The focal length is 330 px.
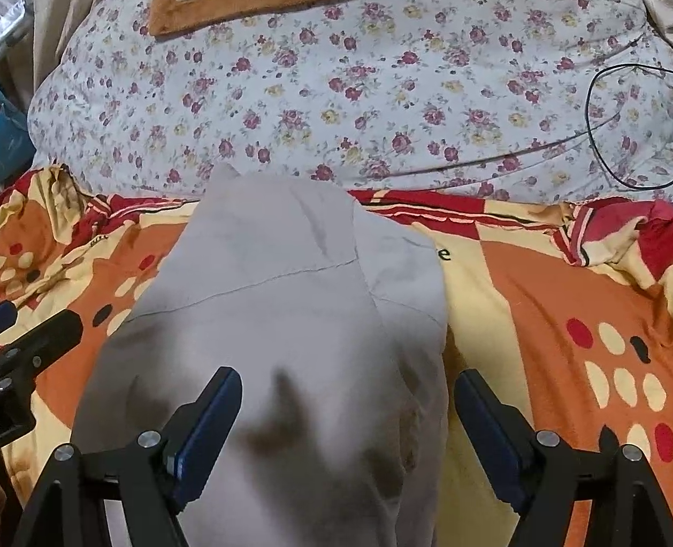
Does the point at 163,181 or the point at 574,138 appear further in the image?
the point at 163,181

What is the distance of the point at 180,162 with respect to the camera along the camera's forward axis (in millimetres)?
474

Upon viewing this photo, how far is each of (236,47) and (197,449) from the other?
0.549m

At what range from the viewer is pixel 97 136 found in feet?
1.639

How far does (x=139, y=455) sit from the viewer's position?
61mm

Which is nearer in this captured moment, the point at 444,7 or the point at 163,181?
the point at 444,7

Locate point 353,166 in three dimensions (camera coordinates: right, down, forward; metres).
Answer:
(0.022, -0.144, 0.425)

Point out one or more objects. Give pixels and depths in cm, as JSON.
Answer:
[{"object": "bedspread", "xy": [553, 344], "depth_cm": 21.2}, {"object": "garment", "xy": [281, 323], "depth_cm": 16.2}]

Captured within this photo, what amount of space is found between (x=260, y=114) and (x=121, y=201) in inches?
12.68

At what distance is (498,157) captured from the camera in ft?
1.251

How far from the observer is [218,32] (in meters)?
0.409

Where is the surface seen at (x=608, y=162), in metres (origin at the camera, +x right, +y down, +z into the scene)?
(0.393, -0.165, 0.336)

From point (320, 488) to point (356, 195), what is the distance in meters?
0.379

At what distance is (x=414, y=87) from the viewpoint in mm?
391

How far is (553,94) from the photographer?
0.345m

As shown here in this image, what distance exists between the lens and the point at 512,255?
0.315m

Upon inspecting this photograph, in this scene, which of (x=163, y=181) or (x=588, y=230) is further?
(x=163, y=181)

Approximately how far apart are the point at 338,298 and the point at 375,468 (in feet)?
0.282
